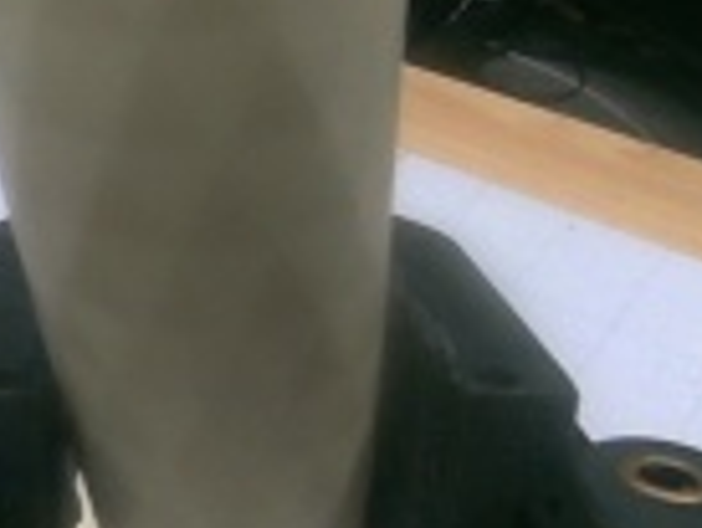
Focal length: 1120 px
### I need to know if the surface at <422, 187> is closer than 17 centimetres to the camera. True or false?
false

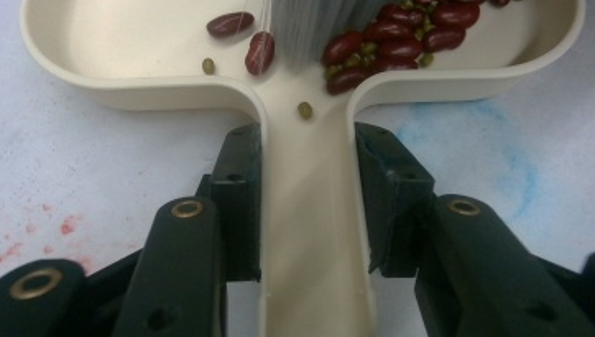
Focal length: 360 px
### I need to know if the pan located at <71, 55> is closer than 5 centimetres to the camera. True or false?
false

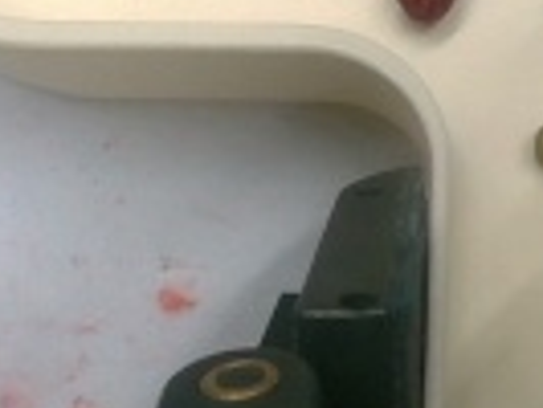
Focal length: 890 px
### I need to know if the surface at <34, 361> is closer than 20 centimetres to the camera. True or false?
true

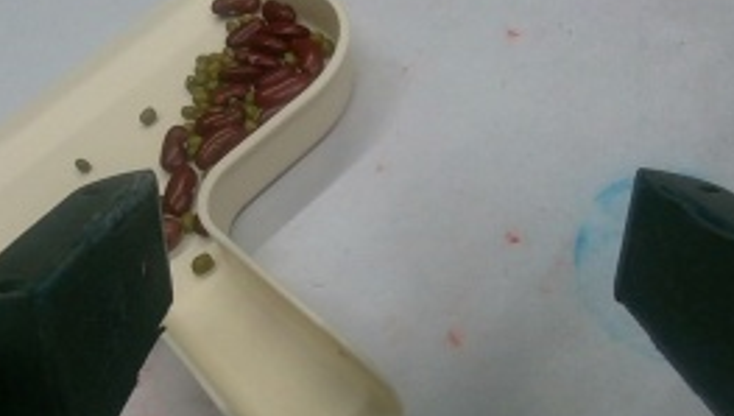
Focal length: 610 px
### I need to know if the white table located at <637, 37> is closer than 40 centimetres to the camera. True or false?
true

